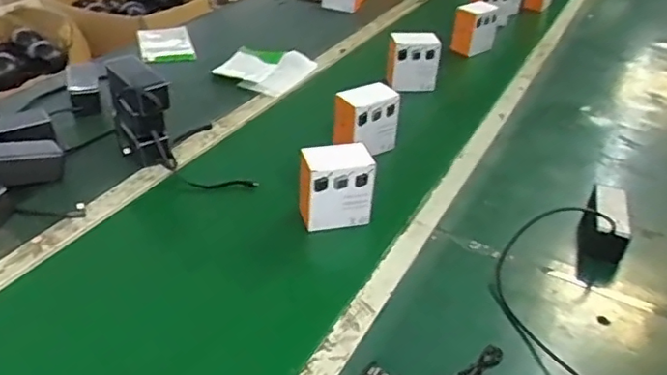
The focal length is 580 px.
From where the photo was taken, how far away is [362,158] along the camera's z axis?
33.26 inches

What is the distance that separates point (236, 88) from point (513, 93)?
62.6 centimetres

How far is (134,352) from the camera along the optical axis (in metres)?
1.088

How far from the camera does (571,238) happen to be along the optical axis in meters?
0.823

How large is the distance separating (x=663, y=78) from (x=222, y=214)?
100.2cm

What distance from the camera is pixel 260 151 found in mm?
921

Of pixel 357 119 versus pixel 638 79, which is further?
pixel 638 79

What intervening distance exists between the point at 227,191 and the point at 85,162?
0.783ft

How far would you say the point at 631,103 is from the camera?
4.079 feet

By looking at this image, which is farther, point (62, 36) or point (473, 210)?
point (62, 36)

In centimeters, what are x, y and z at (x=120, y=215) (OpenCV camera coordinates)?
(-37.9, 4.9, 102.6)

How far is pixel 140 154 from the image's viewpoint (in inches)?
37.92

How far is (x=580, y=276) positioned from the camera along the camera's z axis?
2.714ft

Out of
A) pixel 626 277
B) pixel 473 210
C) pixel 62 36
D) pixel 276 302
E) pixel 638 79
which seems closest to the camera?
pixel 626 277

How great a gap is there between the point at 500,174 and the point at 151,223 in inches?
24.51

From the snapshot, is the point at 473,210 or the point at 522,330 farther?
the point at 473,210

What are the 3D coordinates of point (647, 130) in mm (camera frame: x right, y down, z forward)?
(629, -113, 1158)

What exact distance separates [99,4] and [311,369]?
209.5cm

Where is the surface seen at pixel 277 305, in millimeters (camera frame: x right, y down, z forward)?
(-101, 216, 1052)

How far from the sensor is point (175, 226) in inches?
40.33

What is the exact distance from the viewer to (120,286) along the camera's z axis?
1.065m

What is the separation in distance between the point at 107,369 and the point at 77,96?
51.4 cm

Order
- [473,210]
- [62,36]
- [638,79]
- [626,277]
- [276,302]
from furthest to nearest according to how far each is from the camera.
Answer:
[62,36] > [638,79] > [276,302] > [473,210] > [626,277]
